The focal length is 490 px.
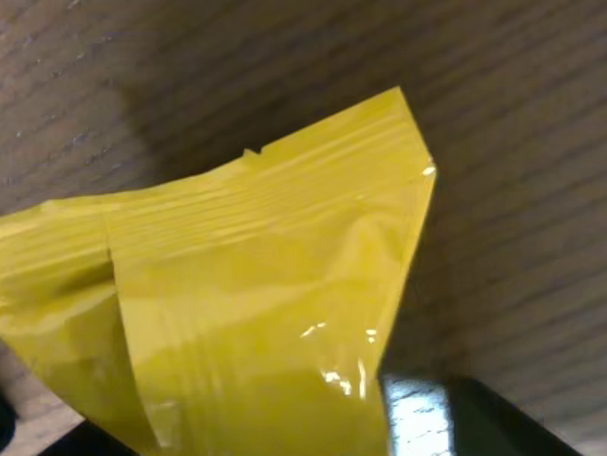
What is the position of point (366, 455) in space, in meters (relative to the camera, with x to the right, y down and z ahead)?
(0.008, 0.030, 0.063)

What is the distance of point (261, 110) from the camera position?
0.274 feet

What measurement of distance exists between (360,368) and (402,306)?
0.032 m

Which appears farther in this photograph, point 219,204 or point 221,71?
point 221,71

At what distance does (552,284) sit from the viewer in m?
0.085

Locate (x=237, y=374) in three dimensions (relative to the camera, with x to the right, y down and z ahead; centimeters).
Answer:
(-0.8, 1.7, 5.6)

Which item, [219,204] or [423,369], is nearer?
[219,204]

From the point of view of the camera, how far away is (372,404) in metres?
0.062

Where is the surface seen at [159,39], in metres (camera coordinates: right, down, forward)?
(-0.024, -0.032, 0.083)

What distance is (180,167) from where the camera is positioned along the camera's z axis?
0.088 m

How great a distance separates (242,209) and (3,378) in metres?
0.081

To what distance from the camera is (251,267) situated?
0.190 feet

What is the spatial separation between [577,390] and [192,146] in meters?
0.084

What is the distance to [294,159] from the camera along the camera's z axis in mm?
65

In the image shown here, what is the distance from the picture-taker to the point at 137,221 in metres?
0.060

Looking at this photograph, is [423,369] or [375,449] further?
[423,369]

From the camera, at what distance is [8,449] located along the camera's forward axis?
0.111 meters

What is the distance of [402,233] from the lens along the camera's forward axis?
0.205 feet

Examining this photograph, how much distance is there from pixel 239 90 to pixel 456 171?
3.9 cm

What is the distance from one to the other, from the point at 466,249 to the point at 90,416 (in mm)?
64
